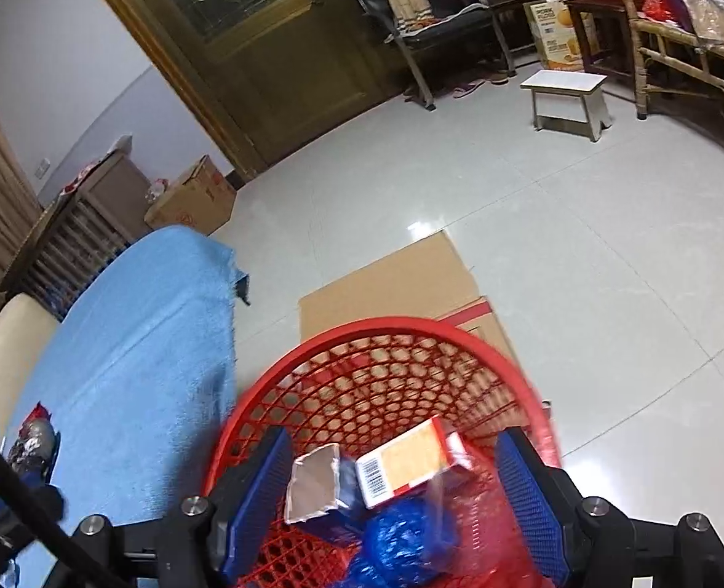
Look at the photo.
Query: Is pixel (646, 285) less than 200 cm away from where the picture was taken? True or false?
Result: True.
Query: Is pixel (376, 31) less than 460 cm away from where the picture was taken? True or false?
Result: True.
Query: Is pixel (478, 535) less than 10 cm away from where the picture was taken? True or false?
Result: False.
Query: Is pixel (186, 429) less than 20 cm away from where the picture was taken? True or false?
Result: False.
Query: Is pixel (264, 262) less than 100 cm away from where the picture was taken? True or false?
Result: False.
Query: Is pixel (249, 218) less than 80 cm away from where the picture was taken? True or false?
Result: False.
